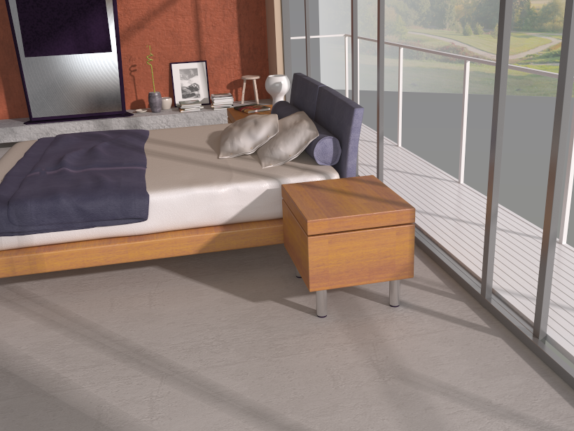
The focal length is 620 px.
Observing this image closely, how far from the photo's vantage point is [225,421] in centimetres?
251

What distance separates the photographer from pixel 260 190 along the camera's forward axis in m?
3.68

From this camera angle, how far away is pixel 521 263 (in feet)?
11.8

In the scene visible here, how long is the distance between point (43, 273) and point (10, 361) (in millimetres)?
1015

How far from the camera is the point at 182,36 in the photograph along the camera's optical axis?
7.74 meters

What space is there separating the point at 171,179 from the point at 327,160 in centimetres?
97

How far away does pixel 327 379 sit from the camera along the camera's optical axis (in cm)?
275

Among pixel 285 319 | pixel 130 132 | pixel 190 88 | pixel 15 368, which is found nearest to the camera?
pixel 15 368

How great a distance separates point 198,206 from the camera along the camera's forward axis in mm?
3627

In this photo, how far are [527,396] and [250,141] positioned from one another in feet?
8.02

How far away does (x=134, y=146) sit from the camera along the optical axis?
15.0ft

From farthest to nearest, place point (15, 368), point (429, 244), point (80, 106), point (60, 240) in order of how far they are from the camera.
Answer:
point (80, 106), point (429, 244), point (60, 240), point (15, 368)

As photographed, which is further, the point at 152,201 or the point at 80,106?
the point at 80,106

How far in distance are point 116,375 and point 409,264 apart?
5.05 feet

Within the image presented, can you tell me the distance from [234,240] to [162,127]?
4171 millimetres

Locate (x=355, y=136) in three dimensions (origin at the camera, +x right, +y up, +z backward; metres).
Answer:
(0.42, 0.48, -3.78)

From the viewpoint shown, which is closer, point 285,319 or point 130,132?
point 285,319

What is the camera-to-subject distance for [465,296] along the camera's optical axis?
3.41m

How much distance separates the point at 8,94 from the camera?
7.54 meters

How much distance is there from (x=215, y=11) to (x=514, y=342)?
605 centimetres

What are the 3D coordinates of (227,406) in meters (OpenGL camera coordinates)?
(-0.25, -0.79, -2.60)

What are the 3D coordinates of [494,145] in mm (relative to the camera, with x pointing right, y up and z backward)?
(1000, 337, -2985)

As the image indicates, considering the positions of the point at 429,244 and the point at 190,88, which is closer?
the point at 429,244
